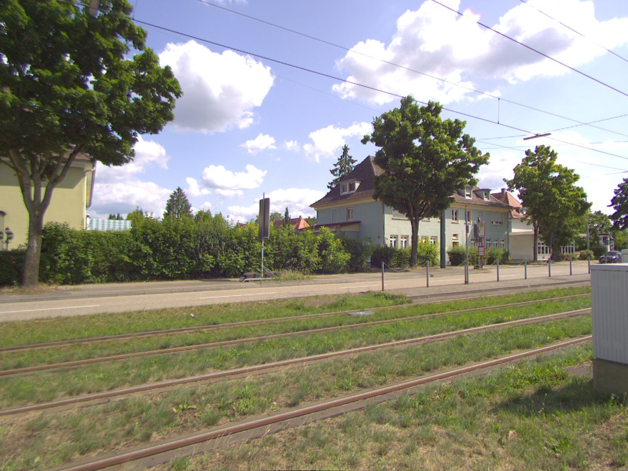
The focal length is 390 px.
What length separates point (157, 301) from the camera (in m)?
9.01

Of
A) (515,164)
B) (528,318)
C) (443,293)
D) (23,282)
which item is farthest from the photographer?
(515,164)

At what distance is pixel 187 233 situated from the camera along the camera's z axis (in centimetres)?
1994

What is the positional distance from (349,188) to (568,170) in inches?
932

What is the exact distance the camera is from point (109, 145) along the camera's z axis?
1588 centimetres

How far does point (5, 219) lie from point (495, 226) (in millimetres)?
45493

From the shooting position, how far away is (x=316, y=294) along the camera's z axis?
10762 mm

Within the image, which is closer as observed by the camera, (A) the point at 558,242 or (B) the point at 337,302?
(B) the point at 337,302

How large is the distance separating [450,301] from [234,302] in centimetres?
571

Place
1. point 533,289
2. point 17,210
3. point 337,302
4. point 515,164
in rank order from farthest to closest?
point 515,164 > point 17,210 > point 533,289 > point 337,302

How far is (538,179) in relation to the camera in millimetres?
42205

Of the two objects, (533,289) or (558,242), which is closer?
(533,289)

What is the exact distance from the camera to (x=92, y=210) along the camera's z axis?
2284cm

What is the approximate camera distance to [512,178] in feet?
142

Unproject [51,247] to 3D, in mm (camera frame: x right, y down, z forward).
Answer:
(-11293, 511, 16411)

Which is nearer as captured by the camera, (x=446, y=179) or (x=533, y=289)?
(x=533, y=289)

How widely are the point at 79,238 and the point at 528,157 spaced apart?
44.9 m

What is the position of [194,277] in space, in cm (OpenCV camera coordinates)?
(-530, 181, 1707)

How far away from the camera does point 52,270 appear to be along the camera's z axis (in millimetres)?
16655

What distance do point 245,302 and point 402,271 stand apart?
603 inches

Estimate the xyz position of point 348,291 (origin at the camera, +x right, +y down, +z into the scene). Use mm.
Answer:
(1042, 1621, 11599)

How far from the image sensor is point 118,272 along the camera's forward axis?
18.3 m

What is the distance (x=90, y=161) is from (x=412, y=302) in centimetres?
2099
